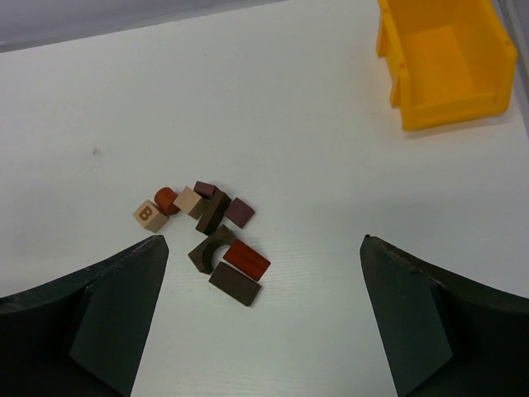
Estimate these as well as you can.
Operator: The translucent yellow bin seen at 449,50 needs to end up where the dark block seen at 226,279 is; how far left/right, up/down and forward/back should it go by the camera's axes? (in centimeters)
Robot: left: 30.4 centimetres, down: 30.6 centimetres, back: 4.9 centimetres
Operator: Does the dark block seen at 226,279 come in wider than 7 centimetres?
Robot: no
